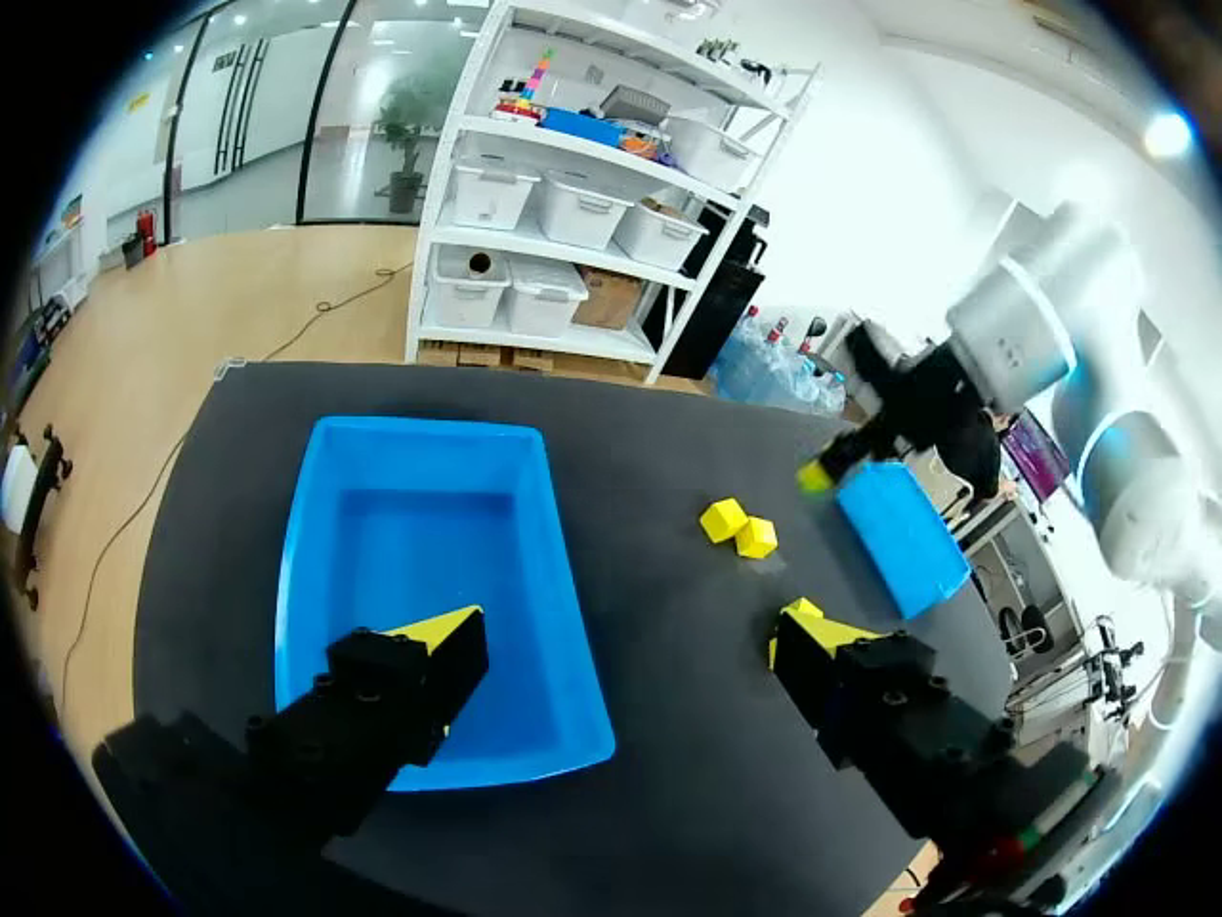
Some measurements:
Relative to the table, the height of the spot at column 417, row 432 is 6.7 centimeters.
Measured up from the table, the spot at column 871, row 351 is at 22.9 centimeters.
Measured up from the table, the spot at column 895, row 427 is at 19.7 centimeters.
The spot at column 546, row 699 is 0.0 centimeters above the table.
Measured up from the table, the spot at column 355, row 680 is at 18.8 centimeters.
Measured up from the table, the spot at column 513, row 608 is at 0.0 centimeters.
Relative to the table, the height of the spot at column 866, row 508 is 3.8 centimeters.
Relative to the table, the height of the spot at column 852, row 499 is 2.7 centimeters.
